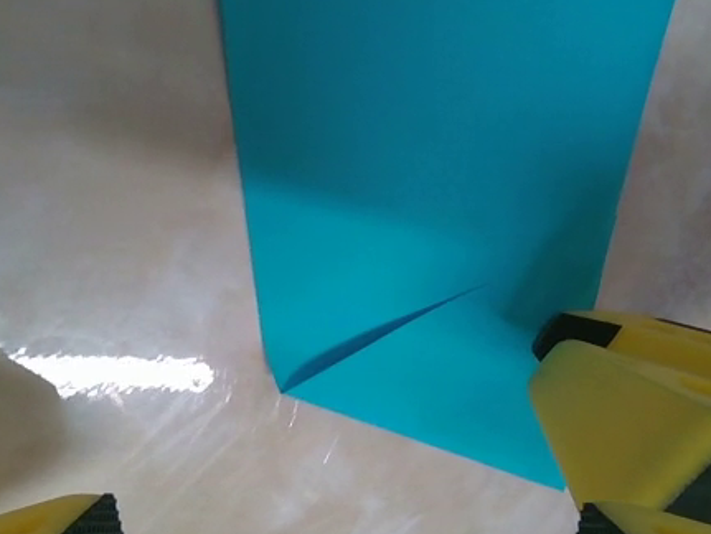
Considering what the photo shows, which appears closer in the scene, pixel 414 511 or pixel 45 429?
pixel 45 429

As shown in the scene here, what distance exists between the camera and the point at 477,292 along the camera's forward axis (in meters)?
0.15

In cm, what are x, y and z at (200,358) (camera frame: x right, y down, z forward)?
(-2.6, 1.5, 10.7)

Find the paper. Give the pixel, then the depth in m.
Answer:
(454, 140), 0.123 m

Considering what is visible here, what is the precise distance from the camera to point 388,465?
0.15 meters

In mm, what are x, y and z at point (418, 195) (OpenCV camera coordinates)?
(12, -13, 123)

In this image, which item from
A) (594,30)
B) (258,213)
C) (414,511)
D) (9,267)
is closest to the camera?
(9,267)

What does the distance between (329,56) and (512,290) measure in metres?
0.08

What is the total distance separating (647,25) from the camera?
0.15 meters

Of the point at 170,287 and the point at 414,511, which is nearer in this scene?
the point at 170,287

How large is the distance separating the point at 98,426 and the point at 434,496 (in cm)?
10.3

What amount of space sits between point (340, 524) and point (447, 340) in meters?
0.05

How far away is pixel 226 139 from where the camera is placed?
0.10 meters

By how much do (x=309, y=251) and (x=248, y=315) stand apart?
1.5 cm

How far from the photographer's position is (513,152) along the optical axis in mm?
135

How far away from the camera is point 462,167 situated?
0.13 m

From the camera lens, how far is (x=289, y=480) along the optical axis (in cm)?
13.4

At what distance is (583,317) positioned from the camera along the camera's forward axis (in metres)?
0.17
